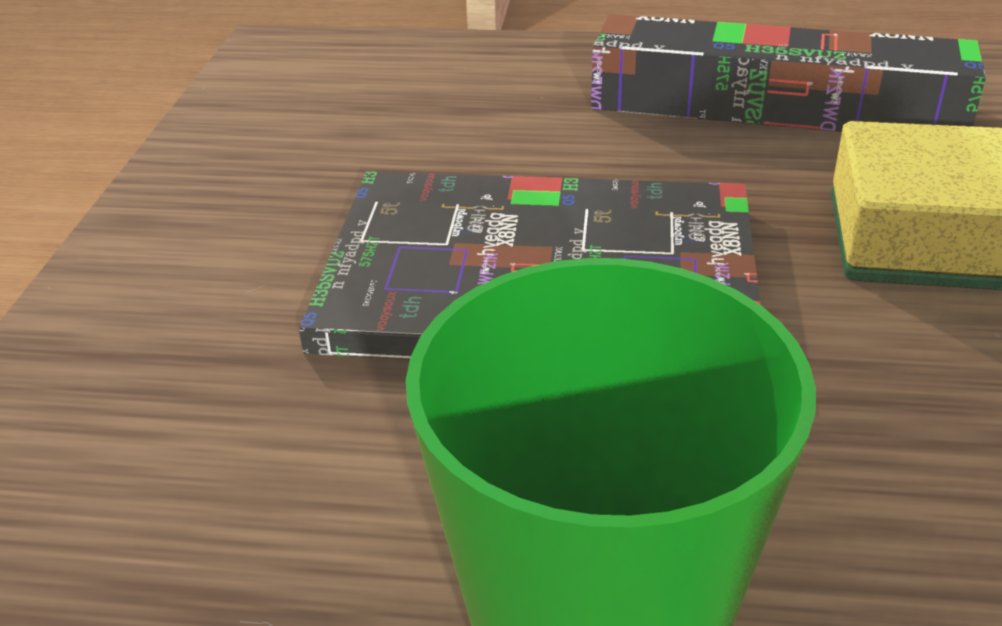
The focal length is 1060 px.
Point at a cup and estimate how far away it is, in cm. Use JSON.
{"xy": [607, 437], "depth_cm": 30.3}
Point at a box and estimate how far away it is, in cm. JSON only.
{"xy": [783, 74], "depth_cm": 54.4}
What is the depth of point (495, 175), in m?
0.53
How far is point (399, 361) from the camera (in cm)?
41.8
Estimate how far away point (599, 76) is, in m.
0.57
